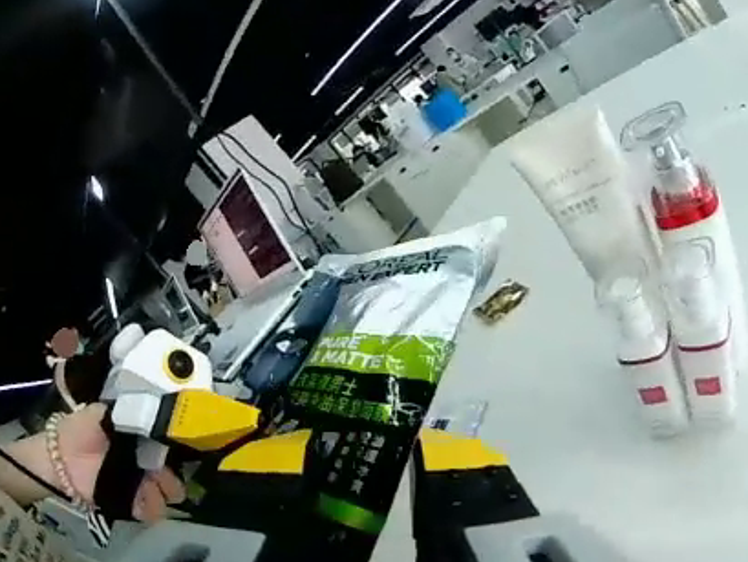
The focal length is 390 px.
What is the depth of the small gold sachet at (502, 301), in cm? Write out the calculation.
Actual size ≈ 6.6 cm
Edges: (481, 321), (522, 283)
Size in the image = √((522 − 481)² + (321 − 283)²) = 56 px
Distance from the camera = focal length × actual size / size in the image = 390 × 6.6 / 56 = 46.0 cm
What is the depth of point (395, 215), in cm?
363.9
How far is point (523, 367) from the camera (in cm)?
31.9
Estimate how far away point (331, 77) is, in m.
4.771
